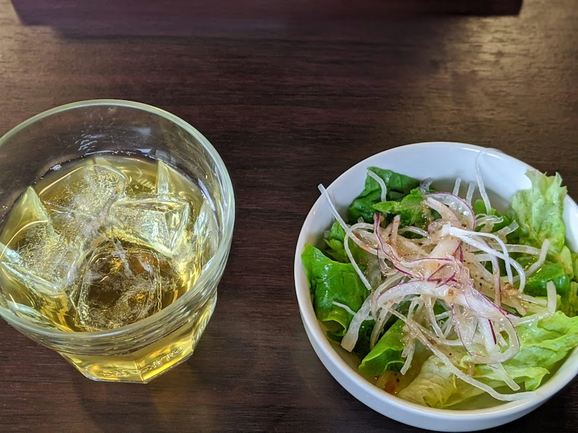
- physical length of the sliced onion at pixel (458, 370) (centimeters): 5.5
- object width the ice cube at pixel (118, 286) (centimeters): 2.9
